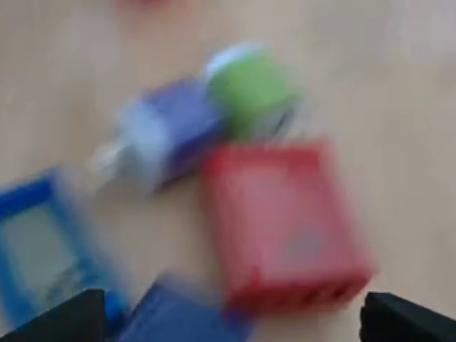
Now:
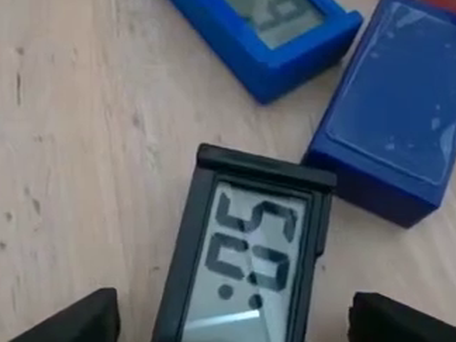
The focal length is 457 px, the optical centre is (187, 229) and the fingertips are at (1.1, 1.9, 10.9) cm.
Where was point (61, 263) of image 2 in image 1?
out of view
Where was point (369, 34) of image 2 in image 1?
[133, 319]
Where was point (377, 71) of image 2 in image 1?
out of view
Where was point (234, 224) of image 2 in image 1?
out of view
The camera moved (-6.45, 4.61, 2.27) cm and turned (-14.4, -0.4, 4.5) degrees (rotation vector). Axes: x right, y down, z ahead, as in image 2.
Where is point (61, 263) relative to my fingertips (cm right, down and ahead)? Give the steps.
Same point in image 1: out of view, so can't triangulate
Depth by eye ≈ 12.1 cm
Right of the camera = (x − centre x) × depth ÷ focal length = (61 − 187) × 12.1 ÷ 457 = -3.3 cm
Down from the camera = (y − centre y) × depth ÷ focal length = (263 − 229) × 12.1 ÷ 457 = 0.9 cm
From the fingertips = (right, down, depth) − fingertips = (-3.3, 0.9, 12.1) − (1.1, 1.9, 10.9) = (-4.4, -1.0, 1.2) cm
If I closed now, would that point be between the fingertips? maybe
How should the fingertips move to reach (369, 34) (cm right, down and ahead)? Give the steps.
Same point in image 1: (133, 319)
Lens distortion: small
Without the rotation = (133, 319) rotated by (14.4, 0.4, -4.5) degrees = (140, 207)
Shift in x = 140 − 369 = -229 px
Pixels from centre = 140 − 187 = -47 px
Depth = (focal length × move right − pixels from centre × move ahead) ÷ shift = (457 × (-6.45) − (-47) × 2.27) ÷ (-229) = (-2947.65 − (-106.69)) ÷ (-229) = -2840.96 ÷ (-229) = 12.4 cm
Right of the camera = (x − centre x) × depth ÷ focal length = (369 − 187) × 12.4 ÷ 457 = 4.9 cm
Down from the camera = (y − centre y) × depth ÷ focal length = (34 − 229) × 12.4 ÷ 457 = -5.3 cm
From the fingertips = (right, down, depth) − fingertips = (4.9, -5.3, 12.4) − (1.1, 1.9, 10.9) = (3.8, -7.2, 1.5) cm
If I closed now, would that point be between the fingertips? no
